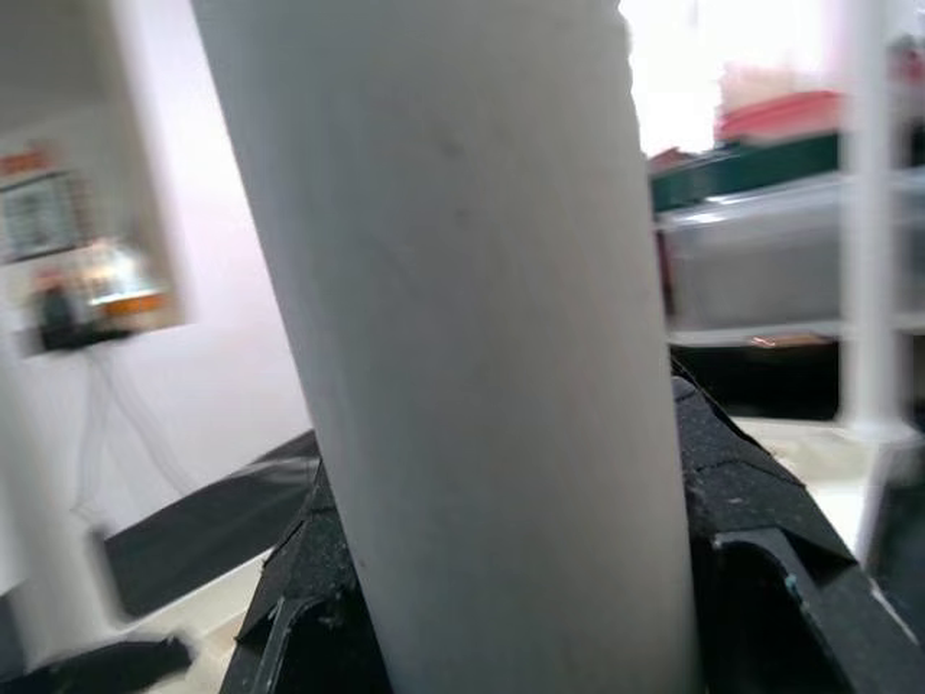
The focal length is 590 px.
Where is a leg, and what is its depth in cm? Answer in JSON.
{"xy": [463, 318], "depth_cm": 5.3}
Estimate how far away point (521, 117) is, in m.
0.05
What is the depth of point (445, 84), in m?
0.05
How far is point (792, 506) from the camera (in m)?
0.06
